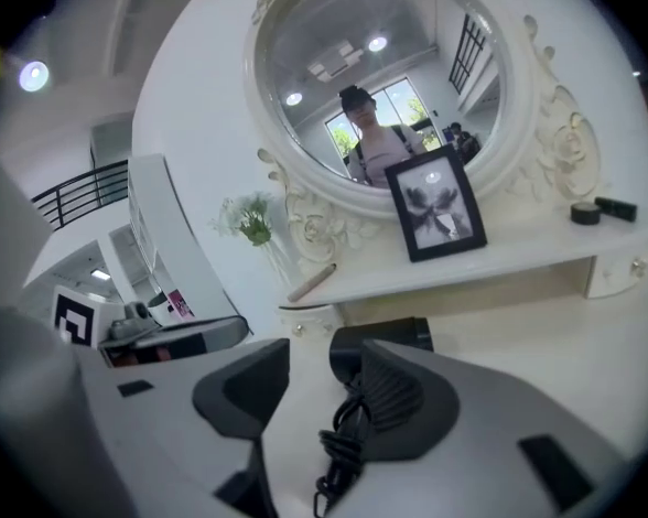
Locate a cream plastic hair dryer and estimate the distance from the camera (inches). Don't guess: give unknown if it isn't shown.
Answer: unknown
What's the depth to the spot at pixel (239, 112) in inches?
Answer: 12.5
